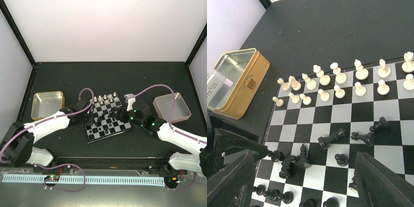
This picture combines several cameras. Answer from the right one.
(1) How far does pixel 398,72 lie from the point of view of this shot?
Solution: 25.3 cm
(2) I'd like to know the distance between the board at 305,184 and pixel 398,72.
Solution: 20.8 cm
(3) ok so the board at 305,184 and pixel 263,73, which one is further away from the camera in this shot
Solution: pixel 263,73
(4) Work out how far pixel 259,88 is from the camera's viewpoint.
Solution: 43.2 cm
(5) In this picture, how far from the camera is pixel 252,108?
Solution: 40.5 cm
